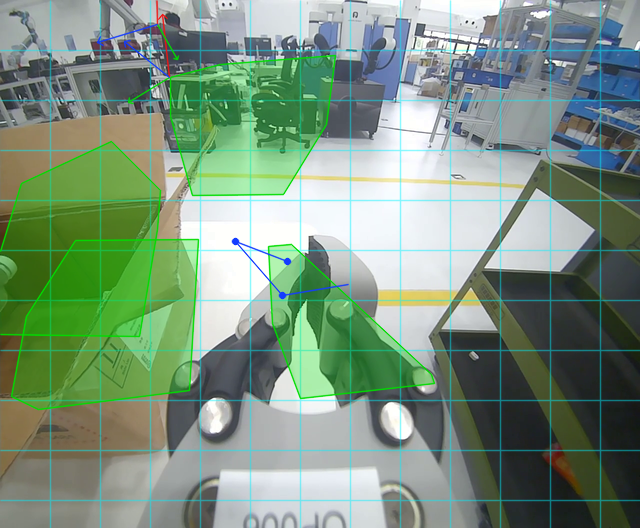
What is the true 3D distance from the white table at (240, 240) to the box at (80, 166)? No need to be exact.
The actual distance between the white table at (240, 240) and the box at (80, 166) is close to 11 inches.
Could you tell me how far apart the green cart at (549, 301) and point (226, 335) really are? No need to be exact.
The estimated distance from point (226, 335) to the green cart at (549, 301) is 33 inches.
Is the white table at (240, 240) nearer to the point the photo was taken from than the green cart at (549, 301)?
Yes.
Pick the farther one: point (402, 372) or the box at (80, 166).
Ranking point (402, 372) and the box at (80, 166) by depth, the farther comes out as the box at (80, 166).
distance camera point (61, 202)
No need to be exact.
The depth of point (61, 202) is 11 inches.
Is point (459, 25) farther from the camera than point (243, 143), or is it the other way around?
When point (459, 25) and point (243, 143) are compared by camera distance, the farther is point (459, 25).
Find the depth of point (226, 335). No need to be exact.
The camera depth at point (226, 335) is 13 inches.
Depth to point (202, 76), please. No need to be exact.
Point (202, 76) is at a depth of 102 inches.
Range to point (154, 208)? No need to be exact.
Seen from the camera, point (154, 208) lies at a depth of 12 inches.
